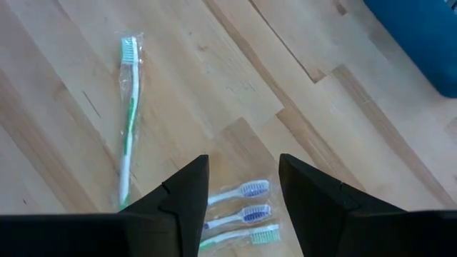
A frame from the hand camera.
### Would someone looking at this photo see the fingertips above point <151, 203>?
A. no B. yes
B

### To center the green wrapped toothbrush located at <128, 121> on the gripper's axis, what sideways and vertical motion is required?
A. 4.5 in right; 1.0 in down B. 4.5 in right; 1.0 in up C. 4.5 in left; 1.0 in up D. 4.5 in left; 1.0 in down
D

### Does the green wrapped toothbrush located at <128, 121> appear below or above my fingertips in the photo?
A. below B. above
B

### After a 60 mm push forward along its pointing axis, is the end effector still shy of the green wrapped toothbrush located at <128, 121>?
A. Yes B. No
A

